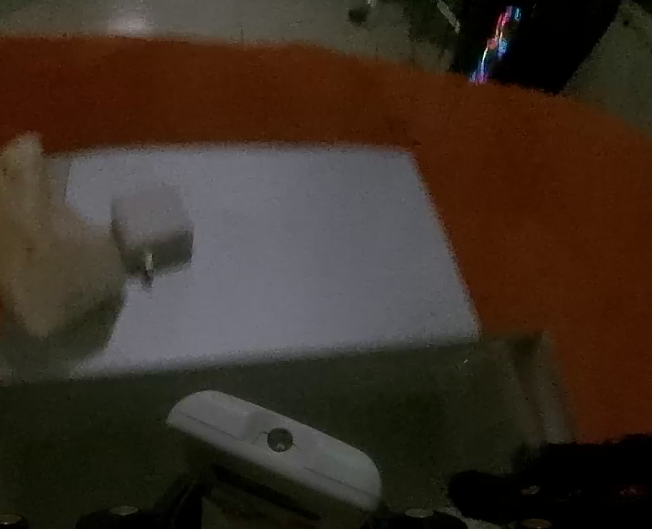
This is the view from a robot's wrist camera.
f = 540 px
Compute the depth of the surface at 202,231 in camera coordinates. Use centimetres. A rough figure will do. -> 46 cm.
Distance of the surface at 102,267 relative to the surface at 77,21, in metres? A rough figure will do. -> Somewhere around 1.46 m.
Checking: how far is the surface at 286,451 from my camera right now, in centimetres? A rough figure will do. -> The depth is 10 cm.
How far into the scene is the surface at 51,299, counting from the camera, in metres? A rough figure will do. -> I'd estimate 0.33 m.
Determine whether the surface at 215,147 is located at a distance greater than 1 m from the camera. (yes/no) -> No.
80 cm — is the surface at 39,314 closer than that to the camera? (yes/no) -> Yes.
